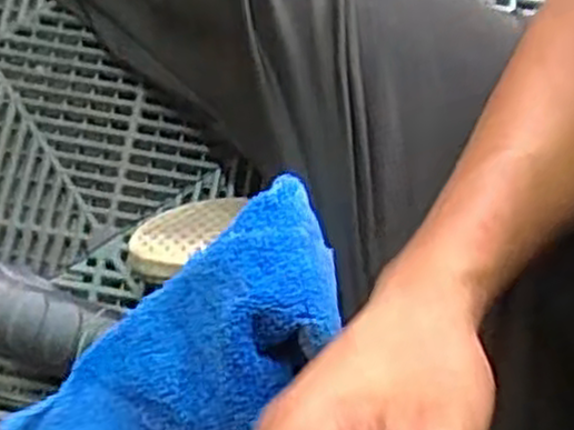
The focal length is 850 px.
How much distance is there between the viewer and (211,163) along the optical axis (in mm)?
669

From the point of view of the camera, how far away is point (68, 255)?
2.163ft

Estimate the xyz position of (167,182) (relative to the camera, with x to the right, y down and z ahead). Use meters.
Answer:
(-0.094, -0.025, 0.667)

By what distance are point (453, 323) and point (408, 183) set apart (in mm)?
217

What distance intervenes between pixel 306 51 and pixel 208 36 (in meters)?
0.09

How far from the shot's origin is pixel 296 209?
1.601 ft

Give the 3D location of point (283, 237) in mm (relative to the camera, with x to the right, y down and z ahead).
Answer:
(-2, 12, 469)

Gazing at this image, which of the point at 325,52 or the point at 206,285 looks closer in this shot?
the point at 206,285

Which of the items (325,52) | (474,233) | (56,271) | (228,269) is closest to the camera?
(474,233)

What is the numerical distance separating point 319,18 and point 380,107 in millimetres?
68

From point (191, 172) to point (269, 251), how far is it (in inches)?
8.76

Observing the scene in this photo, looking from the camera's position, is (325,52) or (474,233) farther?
(325,52)

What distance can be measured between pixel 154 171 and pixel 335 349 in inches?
14.41

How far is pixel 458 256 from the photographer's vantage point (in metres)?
0.35

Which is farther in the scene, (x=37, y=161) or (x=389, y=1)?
(x=37, y=161)

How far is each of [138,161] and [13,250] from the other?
11.9cm

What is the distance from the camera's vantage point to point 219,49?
58.8cm

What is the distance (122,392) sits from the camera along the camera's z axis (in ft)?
1.76

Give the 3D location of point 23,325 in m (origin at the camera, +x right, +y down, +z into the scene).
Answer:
(-0.181, 0.076, 0.584)

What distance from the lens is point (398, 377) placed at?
1.001 feet

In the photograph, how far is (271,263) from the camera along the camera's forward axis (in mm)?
461

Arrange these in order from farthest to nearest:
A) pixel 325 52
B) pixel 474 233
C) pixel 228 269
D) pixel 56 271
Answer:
pixel 56 271 → pixel 325 52 → pixel 228 269 → pixel 474 233

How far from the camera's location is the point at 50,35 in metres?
0.70
